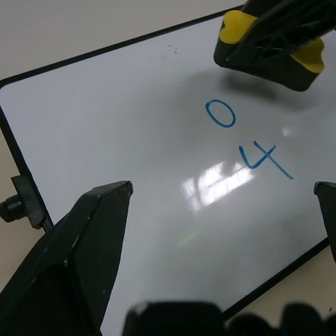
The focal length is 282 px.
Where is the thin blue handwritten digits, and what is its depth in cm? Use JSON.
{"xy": [267, 154], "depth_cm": 20.1}
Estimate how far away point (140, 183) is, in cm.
17.9
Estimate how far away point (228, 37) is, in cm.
16.5
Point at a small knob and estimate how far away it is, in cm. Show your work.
Location: (11, 205)
Edge pixels: (0, 215), (23, 203)
Size in pixels = sqrt((23 - 0)^2 + (215 - 203)^2) = 26 px
Physical size ≈ 1.4 cm
Depth = focal length * physical size / size in pixels = 282 * 1.4 / 26 = 15.2 cm
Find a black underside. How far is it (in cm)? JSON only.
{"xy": [295, 78], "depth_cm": 17.4}
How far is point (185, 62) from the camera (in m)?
0.220
